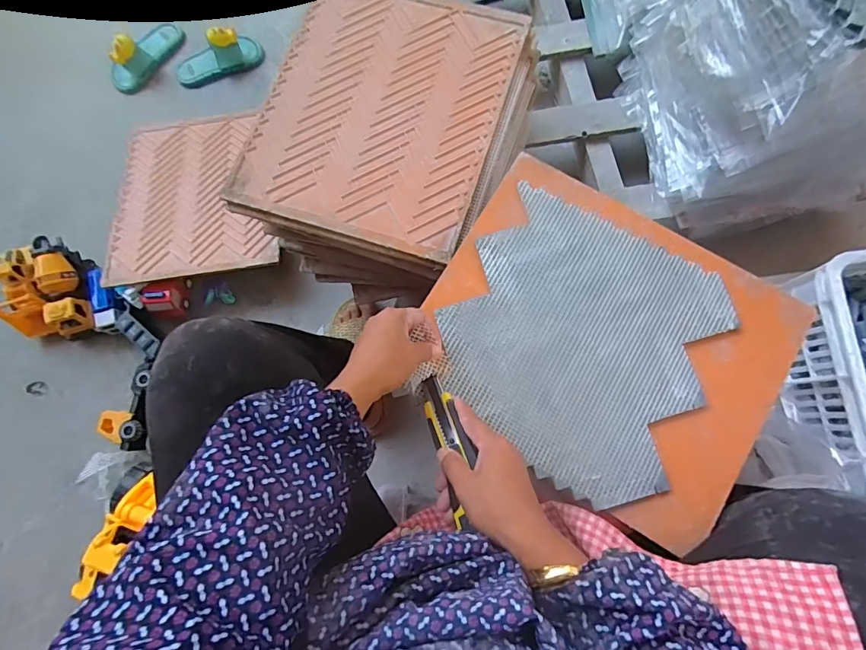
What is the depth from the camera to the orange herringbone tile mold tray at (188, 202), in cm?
75.3
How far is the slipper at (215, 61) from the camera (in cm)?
81.2
